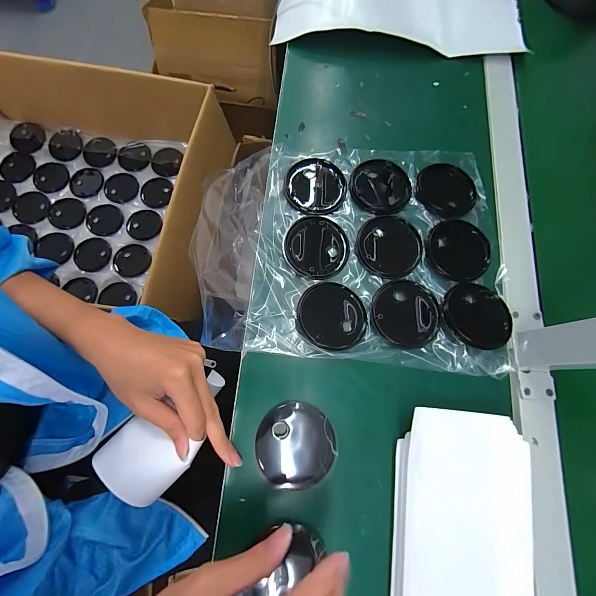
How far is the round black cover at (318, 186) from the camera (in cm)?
36.9
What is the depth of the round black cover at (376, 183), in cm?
37.3
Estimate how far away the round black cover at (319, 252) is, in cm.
34.8
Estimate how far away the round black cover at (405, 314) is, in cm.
33.5
